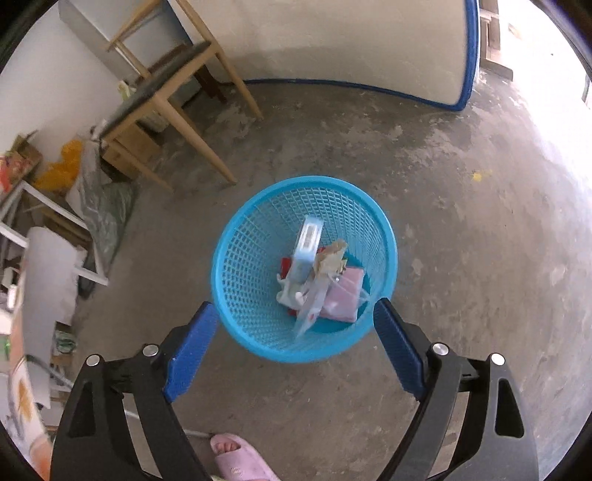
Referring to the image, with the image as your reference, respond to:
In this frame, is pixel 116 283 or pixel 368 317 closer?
pixel 368 317

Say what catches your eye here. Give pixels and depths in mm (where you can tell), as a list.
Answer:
- white carton (307,248)
- floor (463,222): 399 mm
- pink packet (342,296)
- blue basket (259,229): 381 mm

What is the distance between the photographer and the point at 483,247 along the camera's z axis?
36.2 centimetres

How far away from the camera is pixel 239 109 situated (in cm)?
91.2

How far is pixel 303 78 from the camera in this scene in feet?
2.66

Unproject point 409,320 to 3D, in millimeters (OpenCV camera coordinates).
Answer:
(219, 145, 376)

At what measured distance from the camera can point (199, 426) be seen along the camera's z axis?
0.42m

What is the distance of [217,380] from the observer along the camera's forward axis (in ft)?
1.51

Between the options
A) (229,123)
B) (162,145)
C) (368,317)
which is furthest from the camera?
(162,145)

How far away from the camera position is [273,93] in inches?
34.33

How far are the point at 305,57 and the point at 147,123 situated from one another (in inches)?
40.35

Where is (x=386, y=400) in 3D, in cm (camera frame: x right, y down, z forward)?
(17.5, 29.4, 32.9)

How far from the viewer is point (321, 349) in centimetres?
22.2

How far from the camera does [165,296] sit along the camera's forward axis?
0.63 metres

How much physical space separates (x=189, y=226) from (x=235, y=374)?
0.48 meters

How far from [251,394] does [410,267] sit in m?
0.44

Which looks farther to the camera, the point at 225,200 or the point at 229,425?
the point at 225,200

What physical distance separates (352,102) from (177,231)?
76.6 cm
